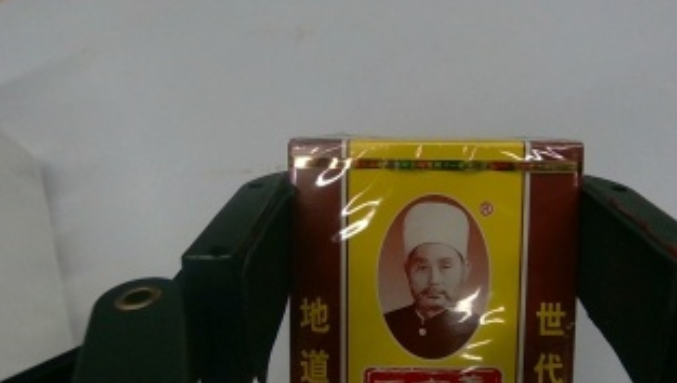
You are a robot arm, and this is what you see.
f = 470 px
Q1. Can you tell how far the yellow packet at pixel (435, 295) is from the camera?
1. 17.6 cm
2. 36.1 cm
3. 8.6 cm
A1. 3

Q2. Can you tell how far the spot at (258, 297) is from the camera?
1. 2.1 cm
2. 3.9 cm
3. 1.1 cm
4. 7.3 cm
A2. 4

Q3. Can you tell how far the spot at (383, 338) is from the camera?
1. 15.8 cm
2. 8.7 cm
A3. 2

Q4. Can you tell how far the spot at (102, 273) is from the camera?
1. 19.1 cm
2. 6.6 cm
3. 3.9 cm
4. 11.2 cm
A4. 1

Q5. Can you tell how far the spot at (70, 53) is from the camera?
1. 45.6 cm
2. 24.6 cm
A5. 2

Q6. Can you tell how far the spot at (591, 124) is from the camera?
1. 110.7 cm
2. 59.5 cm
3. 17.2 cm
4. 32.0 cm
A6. 3

